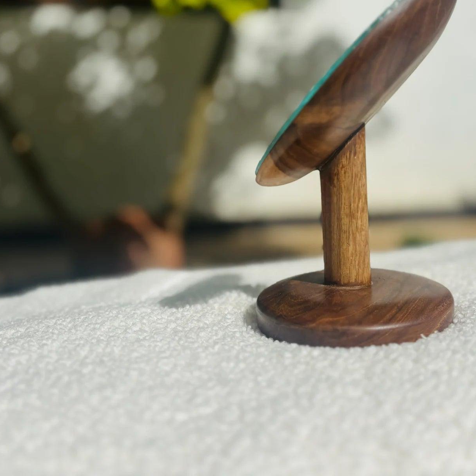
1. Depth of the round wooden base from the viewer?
Measured from the camera, the round wooden base is 37.6cm away.
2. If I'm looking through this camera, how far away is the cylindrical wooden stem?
The distance from the camera to the cylindrical wooden stem comes out to 40.1cm.
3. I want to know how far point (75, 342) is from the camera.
The camera sees point (75, 342) at a depth of 38.5cm.
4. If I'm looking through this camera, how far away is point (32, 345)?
By my estimate, point (32, 345) is 38.0cm from the camera.
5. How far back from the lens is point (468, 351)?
Measured from the camera, point (468, 351) is 35.7cm away.
